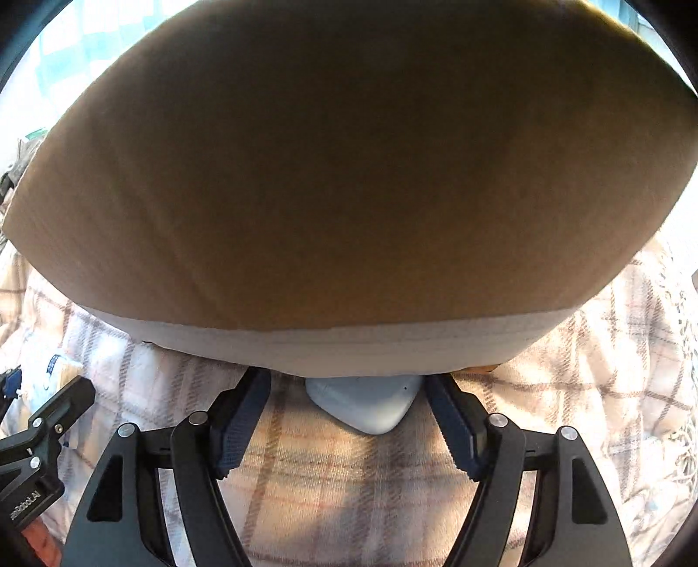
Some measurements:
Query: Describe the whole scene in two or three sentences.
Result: A black two-fingered gripper reaches over a fringed plaid cloth, with a small, smooth, pale grey object between its fingertips. A large brown cardboard surface with a white edge fills much of the upper view. Part of another black gripper is visible at the lower left, and bright light comes in from behind.
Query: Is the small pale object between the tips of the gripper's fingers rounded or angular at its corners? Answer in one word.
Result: Rounded
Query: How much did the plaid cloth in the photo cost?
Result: The photo doesn't show what the cloth cost, so I can't tell.
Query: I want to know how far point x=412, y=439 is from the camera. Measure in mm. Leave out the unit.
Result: 96
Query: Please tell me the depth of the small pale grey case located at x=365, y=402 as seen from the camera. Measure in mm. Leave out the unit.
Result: 97
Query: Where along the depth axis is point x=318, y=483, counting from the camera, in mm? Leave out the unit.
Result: 86
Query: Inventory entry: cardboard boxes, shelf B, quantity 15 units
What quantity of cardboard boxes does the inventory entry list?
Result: The entry lists 15 units.
